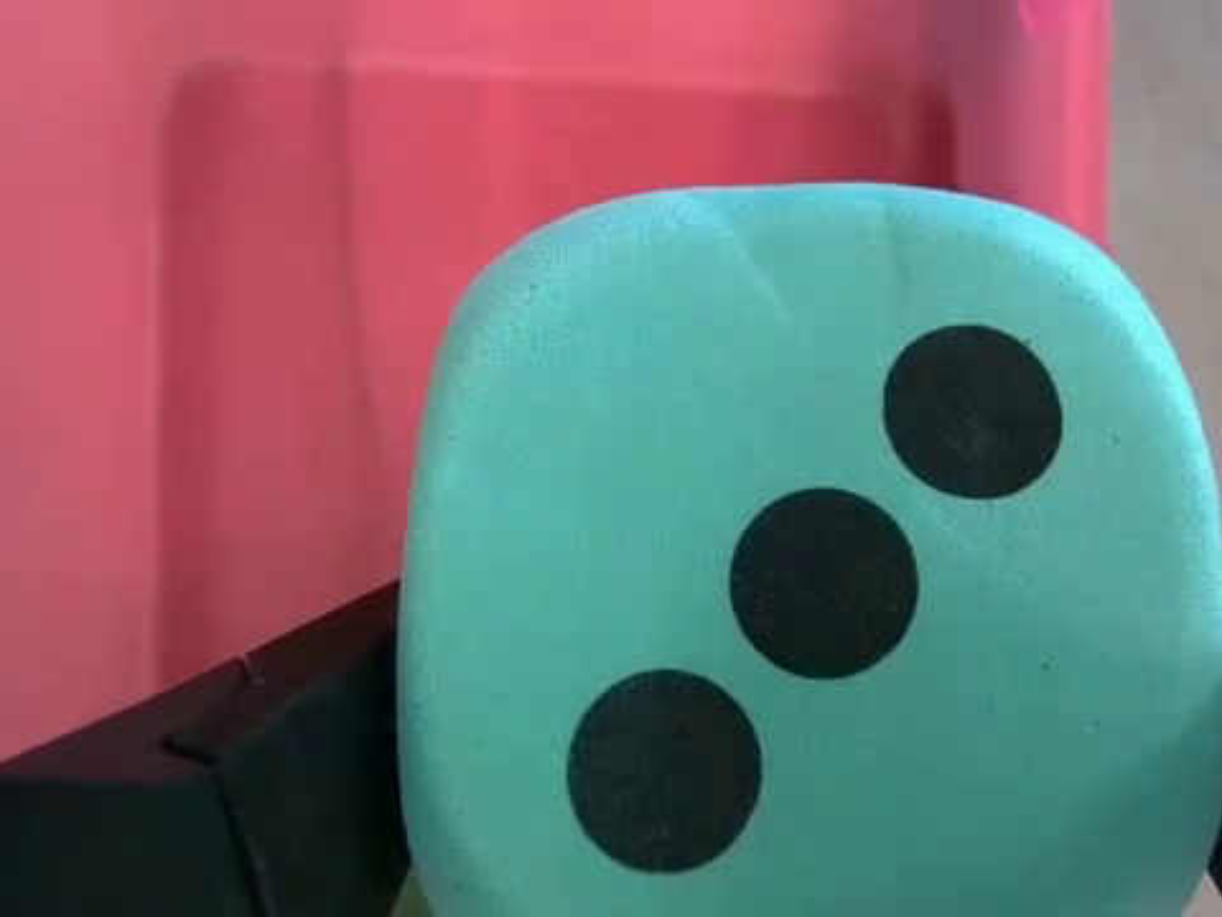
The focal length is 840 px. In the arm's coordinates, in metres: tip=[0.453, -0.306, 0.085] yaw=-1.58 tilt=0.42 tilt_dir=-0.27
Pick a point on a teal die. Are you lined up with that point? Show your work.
Teal die: at (815, 612)
Going straight down, the gripper lands at: (808, 599)
Offset right in the image ≈ -0.006 m
Offset up in the image ≈ 0.003 m
Image right, in the arm's axes = (cos(yaw), sin(yaw)) = (cos(-1.58), sin(-1.58)) = (-0.009, -1.000)
Image up, in the arm's axes = (-sin(yaw), cos(yaw)) = (1.000, -0.009)
Move = offset right × image right + offset up × image up = -0.006 × (-0.009, -1.000) + 0.003 × (1.000, -0.009) = (0.003, 0.006) m
New position = tip + move = (0.453, -0.306) + (0.003, 0.006) = (0.456, -0.300) m
Distance to move = √(0.003² + 0.006²) = 0.007 m
Lined up (within 0.02 m)? 0.007 < 0.02, so yes
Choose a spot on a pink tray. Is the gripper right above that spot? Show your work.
Pink tray: at (232, 177)
Going straight down, the gripper lands at: (808, 599)
Offset right in the image ≈ -0.109 m
Offset up in the image ≈ 0.082 m
Image right, in the arm's axes = (cos(yaw), sin(yaw)) = (cos(-1.58), sin(-1.58)) = (-0.009, -1.000)
Image up, in the arm's axes = (-sin(yaw), cos(yaw)) = (1.000, -0.009)
Move = offset right × image right + offset up × image up = -0.109 × (-0.009, -1.000) + 0.082 × (1.000, -0.009) = (0.083, 0.108) m
New position = tip + move = (0.453, -0.306) + (0.083, 0.108) = (0.536, -0.198) m
Distance to move = √(0.083² + 0.108²) = 0.136 m
Lined up (within 0.02 m)? 0.136 ≥ 0.02, so no
